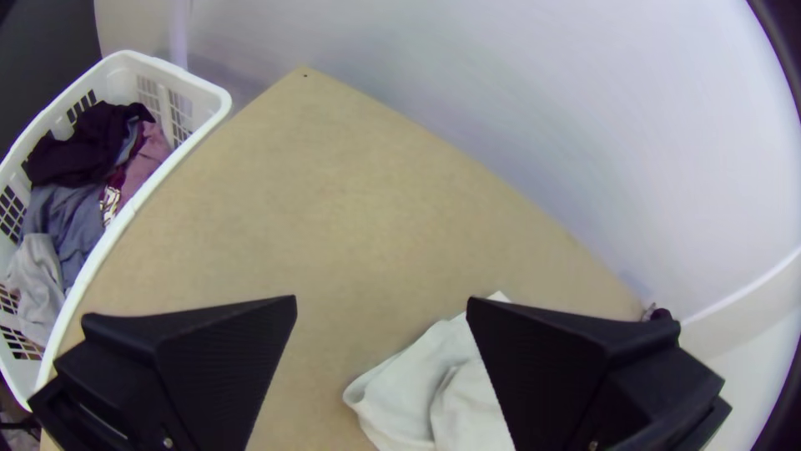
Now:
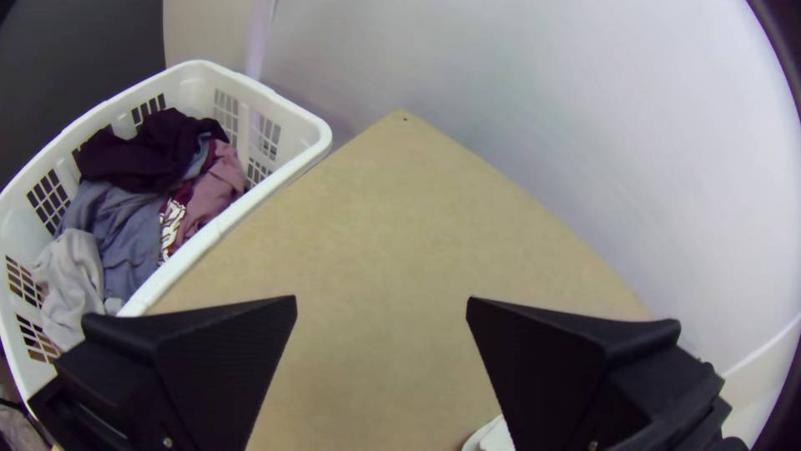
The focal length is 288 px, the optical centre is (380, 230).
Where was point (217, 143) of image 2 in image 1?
[144, 124]
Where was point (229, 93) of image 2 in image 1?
[148, 78]
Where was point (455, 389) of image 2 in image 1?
[338, 332]
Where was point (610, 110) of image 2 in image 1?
[525, 47]
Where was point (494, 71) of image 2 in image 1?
[395, 18]
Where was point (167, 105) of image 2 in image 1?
[97, 99]
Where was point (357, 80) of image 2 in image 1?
[268, 42]
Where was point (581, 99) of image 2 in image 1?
[491, 38]
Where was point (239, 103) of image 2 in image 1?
[157, 85]
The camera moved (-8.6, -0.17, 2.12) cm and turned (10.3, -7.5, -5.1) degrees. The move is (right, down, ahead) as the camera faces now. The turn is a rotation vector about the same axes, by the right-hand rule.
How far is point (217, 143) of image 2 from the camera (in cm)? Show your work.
Match in image 1: (144, 124)
Lens distortion: too large to triangulate
Depth by eye ≈ 49.5 cm
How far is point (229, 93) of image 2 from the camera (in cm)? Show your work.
Match in image 1: (148, 78)
Lens distortion: too large to triangulate
Depth by eye ≈ 43.4 cm
